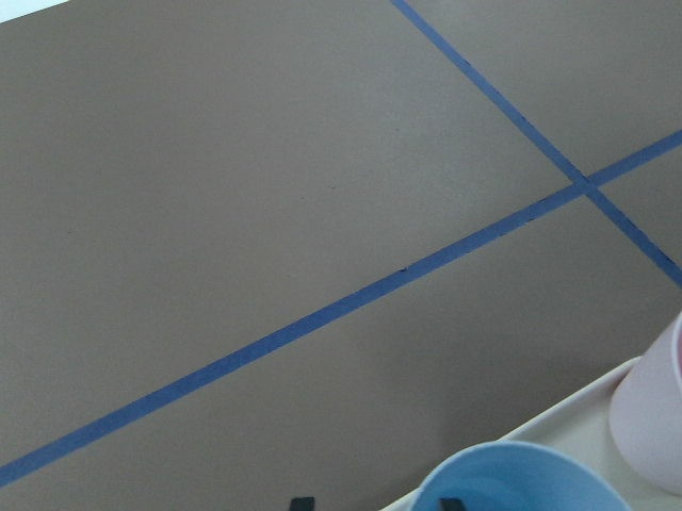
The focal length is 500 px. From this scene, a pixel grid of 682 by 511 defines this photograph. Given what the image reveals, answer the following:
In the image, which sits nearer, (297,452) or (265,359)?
(297,452)

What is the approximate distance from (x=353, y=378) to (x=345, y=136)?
0.174m

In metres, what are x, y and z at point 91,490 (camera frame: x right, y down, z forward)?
(-0.123, 0.114, 0.242)

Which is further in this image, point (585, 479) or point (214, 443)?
point (214, 443)

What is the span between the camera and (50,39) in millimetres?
426

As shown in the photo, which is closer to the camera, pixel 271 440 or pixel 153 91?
pixel 271 440

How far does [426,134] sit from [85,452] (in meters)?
0.284

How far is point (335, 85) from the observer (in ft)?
1.244

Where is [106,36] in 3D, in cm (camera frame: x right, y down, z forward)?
(-20.2, -19.1, 42.4)

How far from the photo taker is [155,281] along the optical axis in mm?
300

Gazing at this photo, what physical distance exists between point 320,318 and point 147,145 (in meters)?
0.188

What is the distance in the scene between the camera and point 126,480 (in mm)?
243

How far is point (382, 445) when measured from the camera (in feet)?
0.807

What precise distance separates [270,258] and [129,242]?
92 mm

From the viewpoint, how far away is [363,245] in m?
0.306

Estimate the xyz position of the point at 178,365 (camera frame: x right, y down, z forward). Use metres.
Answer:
(-0.090, 0.059, 0.272)

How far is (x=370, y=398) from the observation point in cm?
25.8

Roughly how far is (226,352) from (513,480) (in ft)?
0.516

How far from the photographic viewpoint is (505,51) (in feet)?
1.279

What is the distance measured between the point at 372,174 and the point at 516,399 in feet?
0.548

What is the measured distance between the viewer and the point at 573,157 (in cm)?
33.3

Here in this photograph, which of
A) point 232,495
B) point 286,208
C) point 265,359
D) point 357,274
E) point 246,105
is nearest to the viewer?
point 232,495

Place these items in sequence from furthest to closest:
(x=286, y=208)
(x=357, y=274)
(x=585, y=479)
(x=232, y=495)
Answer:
(x=286, y=208) → (x=357, y=274) → (x=232, y=495) → (x=585, y=479)
